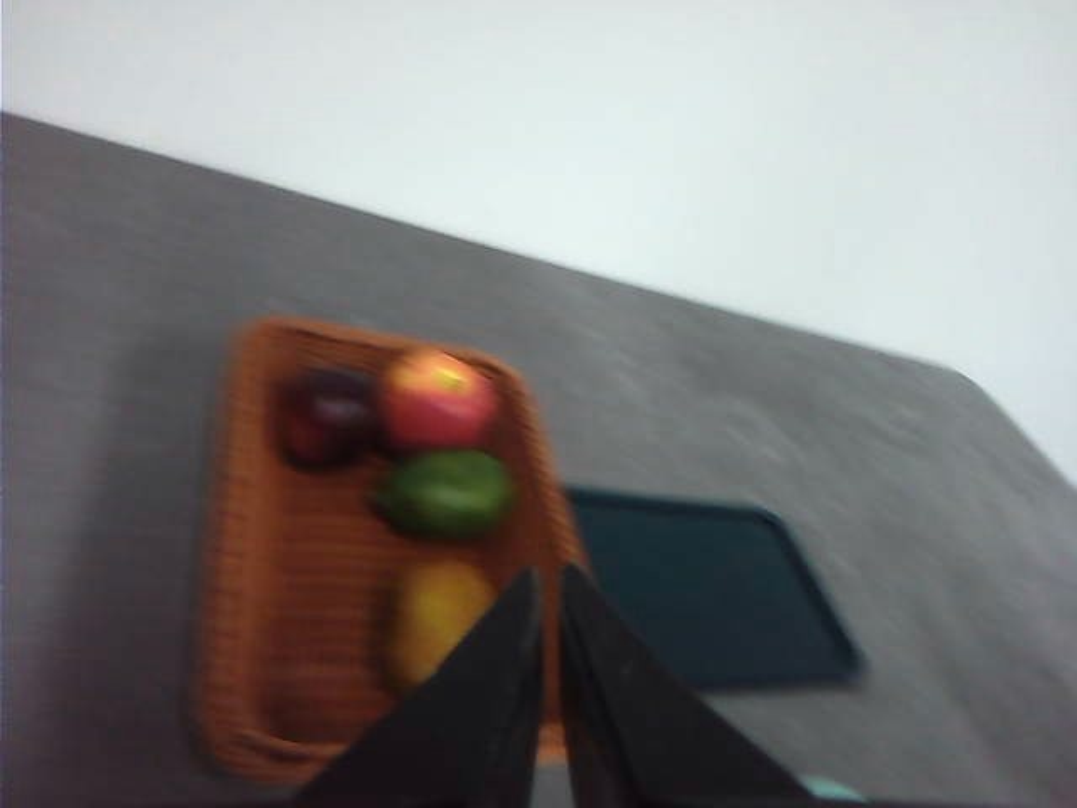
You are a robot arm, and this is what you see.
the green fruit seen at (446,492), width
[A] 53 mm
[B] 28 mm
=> A
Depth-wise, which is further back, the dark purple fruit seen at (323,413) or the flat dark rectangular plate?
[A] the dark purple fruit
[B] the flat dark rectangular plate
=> B
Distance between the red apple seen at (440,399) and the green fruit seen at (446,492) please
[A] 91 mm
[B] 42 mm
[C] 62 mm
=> C
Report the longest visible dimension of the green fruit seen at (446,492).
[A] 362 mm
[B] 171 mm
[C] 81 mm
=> C
